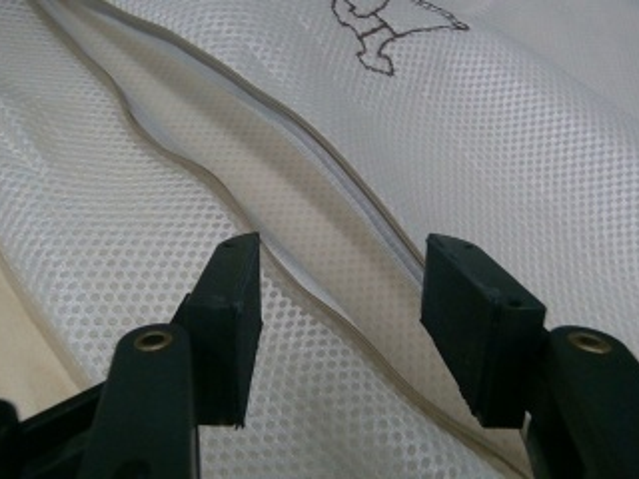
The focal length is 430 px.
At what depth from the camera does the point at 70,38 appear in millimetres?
210

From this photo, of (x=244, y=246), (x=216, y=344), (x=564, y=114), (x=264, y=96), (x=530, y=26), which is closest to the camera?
(x=216, y=344)

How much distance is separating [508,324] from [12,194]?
0.577ft

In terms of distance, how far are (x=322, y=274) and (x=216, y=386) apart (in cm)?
9.7

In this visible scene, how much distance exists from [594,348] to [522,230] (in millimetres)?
134

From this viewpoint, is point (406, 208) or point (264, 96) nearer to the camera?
point (264, 96)

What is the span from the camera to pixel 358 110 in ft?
0.660

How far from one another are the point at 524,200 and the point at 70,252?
0.192 m

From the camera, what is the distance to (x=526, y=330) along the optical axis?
0.074 meters

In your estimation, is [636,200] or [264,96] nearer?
[264,96]

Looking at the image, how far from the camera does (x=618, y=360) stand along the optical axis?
0.066 meters

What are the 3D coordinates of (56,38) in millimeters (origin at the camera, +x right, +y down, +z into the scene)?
(-130, -99, 208)

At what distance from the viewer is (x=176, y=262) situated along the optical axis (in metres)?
0.158

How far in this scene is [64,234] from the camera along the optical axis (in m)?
0.156

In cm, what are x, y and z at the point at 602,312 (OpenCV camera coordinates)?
(11.6, 3.0, 18.1)

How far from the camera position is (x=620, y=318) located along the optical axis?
0.595 feet

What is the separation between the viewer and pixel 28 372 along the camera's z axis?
0.440ft

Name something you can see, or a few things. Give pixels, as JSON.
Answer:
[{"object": "white mesh", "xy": [582, 170]}]
